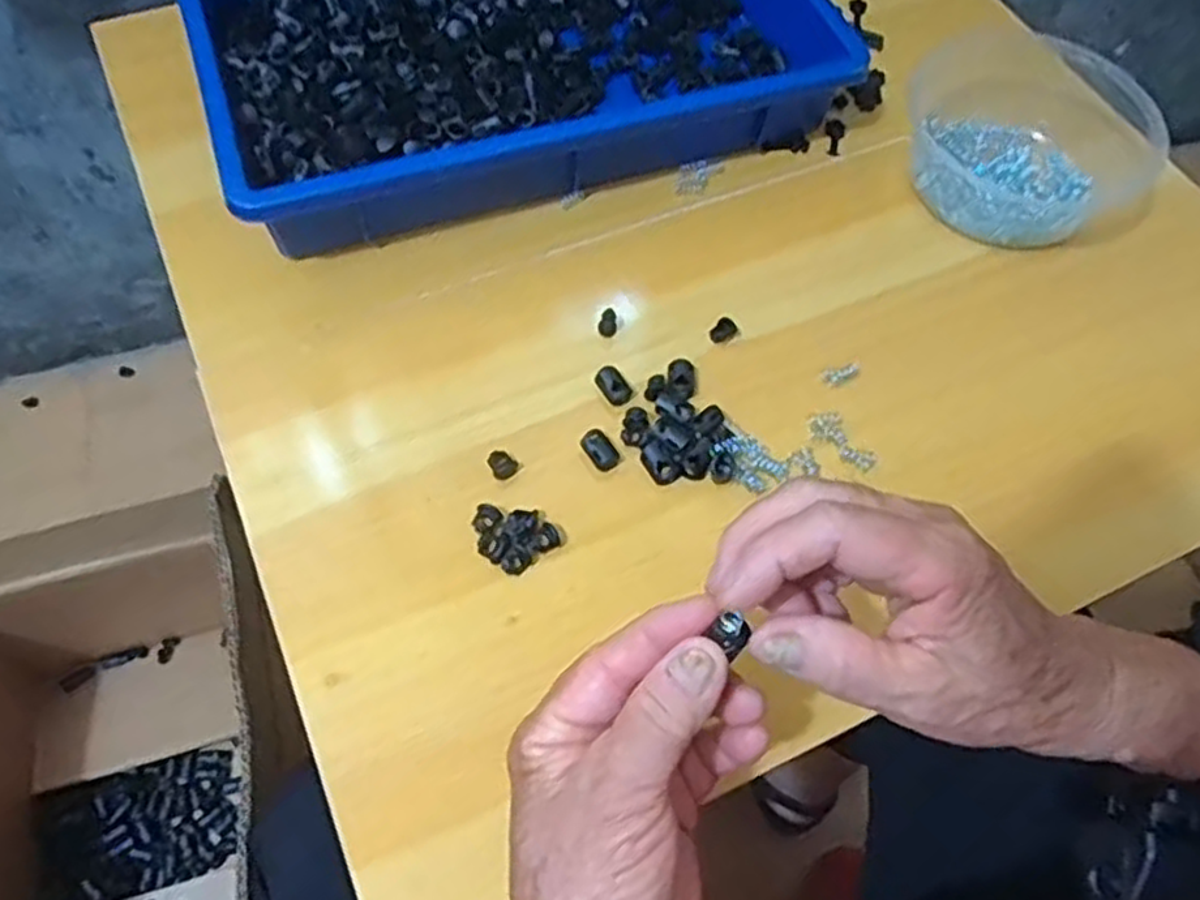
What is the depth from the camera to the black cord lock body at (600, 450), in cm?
43.8
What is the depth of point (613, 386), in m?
0.452
